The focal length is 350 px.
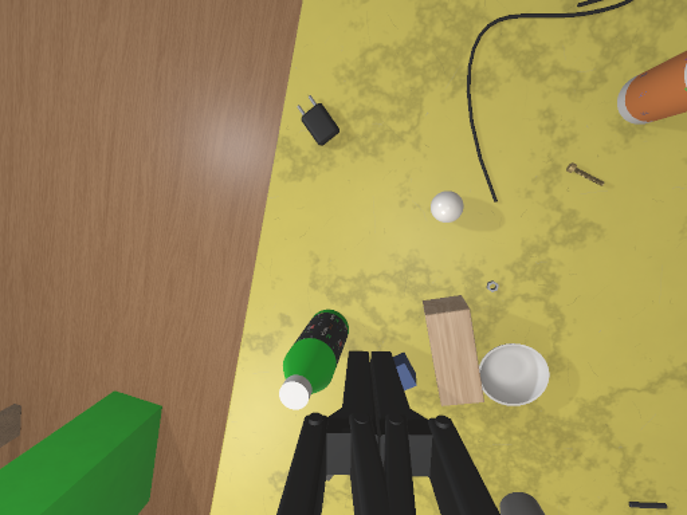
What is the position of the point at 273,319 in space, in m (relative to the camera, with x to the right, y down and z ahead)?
(-0.106, 0.094, 0.532)

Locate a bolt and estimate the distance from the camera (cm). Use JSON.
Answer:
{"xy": [583, 173], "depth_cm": 42.6}

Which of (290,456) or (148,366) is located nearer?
(290,456)

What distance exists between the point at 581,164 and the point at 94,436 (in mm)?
1735

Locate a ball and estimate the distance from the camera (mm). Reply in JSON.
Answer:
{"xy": [447, 207], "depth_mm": 427}

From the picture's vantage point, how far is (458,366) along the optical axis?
1.430 ft

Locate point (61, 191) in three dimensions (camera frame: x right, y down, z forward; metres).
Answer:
(-1.180, -0.277, 1.481)

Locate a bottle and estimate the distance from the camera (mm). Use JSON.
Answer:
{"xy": [313, 358], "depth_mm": 380}

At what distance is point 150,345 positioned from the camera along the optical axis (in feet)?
5.07

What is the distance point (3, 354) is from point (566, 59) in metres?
2.37

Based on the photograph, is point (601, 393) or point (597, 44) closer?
point (597, 44)

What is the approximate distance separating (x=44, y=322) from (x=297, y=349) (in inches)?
70.74

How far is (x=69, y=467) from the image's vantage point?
120.8 cm

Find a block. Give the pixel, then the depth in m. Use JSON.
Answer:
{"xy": [454, 350], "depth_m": 0.433}

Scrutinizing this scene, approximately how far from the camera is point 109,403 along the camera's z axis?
60.28 inches

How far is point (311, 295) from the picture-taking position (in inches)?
20.29

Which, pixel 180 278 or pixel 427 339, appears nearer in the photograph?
pixel 427 339

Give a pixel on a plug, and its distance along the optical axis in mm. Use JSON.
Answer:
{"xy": [320, 122], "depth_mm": 455}

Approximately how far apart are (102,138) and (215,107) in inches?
19.59

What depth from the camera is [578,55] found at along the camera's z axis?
1.355ft

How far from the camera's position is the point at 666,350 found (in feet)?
1.49

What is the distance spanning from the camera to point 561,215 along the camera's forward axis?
1.461ft

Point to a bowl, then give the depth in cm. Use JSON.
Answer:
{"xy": [514, 374], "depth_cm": 48.5}
